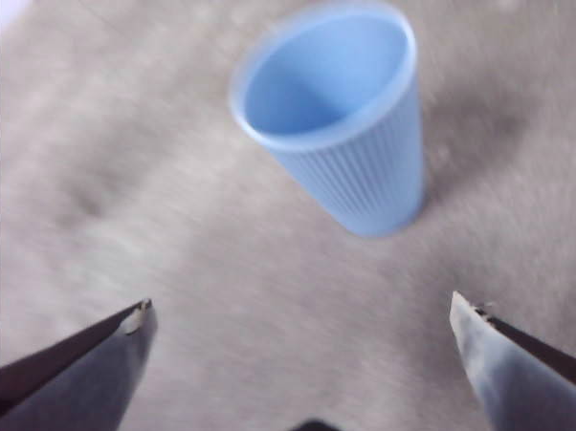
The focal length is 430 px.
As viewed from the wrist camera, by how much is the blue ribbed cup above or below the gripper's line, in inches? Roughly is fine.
2 up
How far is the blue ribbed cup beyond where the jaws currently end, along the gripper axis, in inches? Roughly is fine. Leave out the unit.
5
